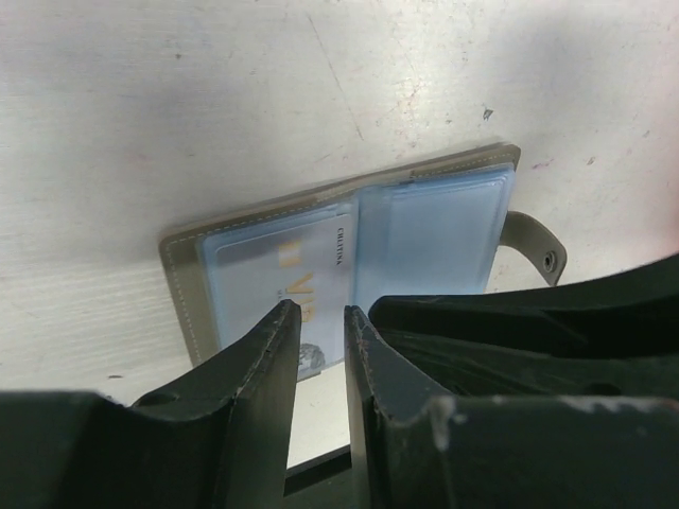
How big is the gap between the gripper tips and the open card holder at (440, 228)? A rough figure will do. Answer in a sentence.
Distance from the claw tips to the open card holder at (440, 228) is estimated at 8 cm.
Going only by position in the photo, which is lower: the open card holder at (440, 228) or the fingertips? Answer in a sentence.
In the photo, the fingertips appear lower than the open card holder at (440, 228).
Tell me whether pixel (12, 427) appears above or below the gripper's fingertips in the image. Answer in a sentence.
Pixel (12, 427) appears below the gripper's fingertips in the image.
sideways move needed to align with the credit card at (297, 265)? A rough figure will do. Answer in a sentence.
Compared with the fingertips, the credit card at (297, 265) sits off to the side by 1 cm left.
